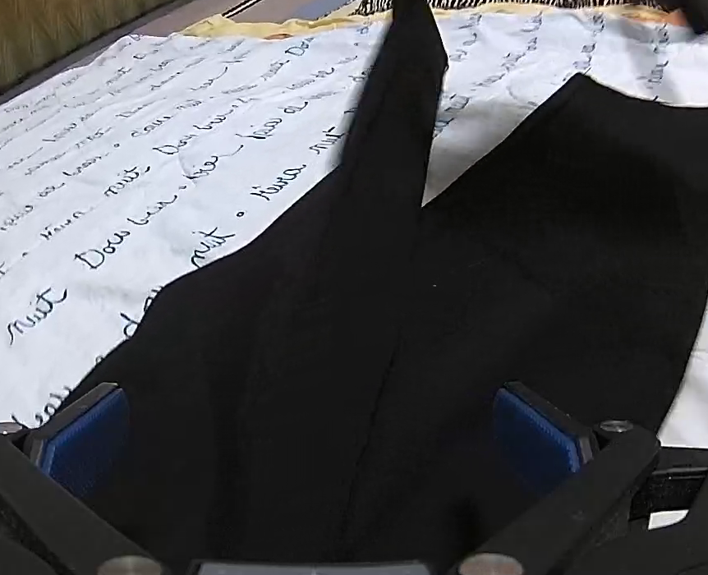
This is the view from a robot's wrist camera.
* **estimated depth of the black fabric pants seen at column 490, row 272:** 25.4 cm
* **estimated depth of the point at column 607, row 91:** 37.4 cm
* **estimated depth of the point at column 29, row 138:** 55.9 cm
